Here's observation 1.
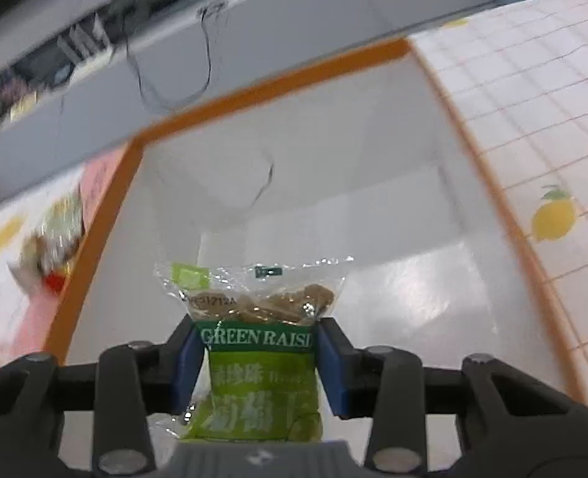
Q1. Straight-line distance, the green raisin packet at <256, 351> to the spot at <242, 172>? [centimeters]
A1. roughly 24.4 cm

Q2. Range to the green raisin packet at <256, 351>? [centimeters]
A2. roughly 12.3 cm

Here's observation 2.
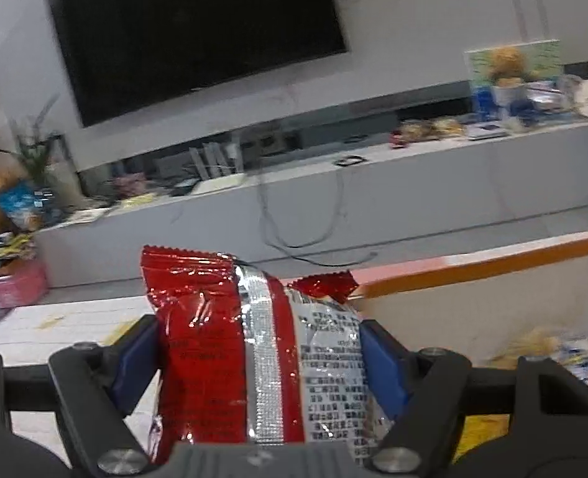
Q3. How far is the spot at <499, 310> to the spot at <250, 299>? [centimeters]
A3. roughly 28.0 cm

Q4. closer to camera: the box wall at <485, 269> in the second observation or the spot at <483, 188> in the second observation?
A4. the box wall at <485, 269> in the second observation

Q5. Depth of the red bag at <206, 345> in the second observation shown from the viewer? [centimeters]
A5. roughly 11.8 cm

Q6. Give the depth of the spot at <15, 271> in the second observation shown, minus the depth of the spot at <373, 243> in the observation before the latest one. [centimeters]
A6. 152.6 cm

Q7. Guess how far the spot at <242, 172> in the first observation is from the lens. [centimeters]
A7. roughly 35.2 cm

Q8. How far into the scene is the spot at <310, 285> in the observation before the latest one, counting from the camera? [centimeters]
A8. roughly 14.0 cm

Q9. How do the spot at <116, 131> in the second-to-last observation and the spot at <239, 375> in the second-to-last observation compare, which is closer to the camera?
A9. the spot at <239, 375> in the second-to-last observation

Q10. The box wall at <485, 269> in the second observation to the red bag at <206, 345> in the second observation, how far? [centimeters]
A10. roughly 27.4 cm

